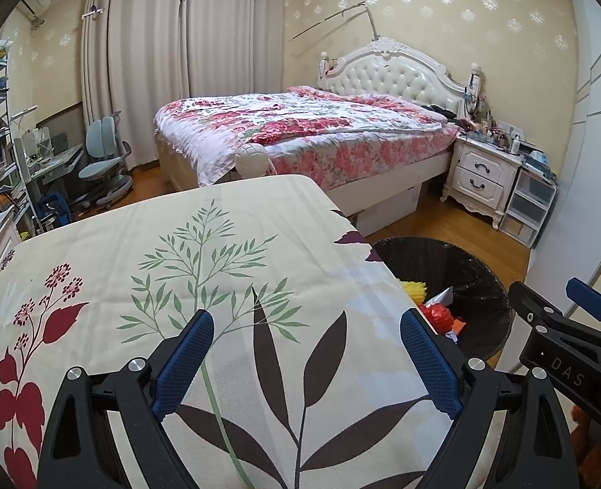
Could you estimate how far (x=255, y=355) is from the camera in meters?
0.182

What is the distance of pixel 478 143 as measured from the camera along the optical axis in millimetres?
1354

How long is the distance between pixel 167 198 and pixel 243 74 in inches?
115.84

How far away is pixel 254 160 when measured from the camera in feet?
2.034

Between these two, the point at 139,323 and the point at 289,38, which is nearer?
the point at 139,323

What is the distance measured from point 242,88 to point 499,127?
2.804 meters

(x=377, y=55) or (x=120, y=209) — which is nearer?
(x=120, y=209)

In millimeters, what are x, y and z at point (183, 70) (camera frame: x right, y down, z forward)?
(-1297, -1904, 2048)

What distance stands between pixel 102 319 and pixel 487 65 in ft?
8.393

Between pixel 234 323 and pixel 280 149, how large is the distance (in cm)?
62.1

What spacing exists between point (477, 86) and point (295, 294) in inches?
88.51

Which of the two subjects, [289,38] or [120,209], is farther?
[289,38]

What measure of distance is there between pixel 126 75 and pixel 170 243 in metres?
2.759

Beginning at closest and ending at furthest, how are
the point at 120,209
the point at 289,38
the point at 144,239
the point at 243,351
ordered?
the point at 243,351 → the point at 144,239 → the point at 120,209 → the point at 289,38

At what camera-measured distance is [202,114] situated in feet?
4.040

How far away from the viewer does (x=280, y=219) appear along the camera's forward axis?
341 millimetres

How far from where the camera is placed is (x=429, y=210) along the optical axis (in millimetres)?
1631

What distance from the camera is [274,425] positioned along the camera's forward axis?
0.453 ft

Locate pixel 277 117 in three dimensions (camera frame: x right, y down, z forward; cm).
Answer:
(-9.4, -51.3, 92.4)

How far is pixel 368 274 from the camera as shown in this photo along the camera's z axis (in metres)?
0.261

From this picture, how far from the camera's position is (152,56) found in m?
1.738

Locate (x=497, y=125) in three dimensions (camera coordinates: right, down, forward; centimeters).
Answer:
(160.0, -98.3, 141.1)

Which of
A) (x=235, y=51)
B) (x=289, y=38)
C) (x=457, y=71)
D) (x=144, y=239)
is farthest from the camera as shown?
(x=289, y=38)
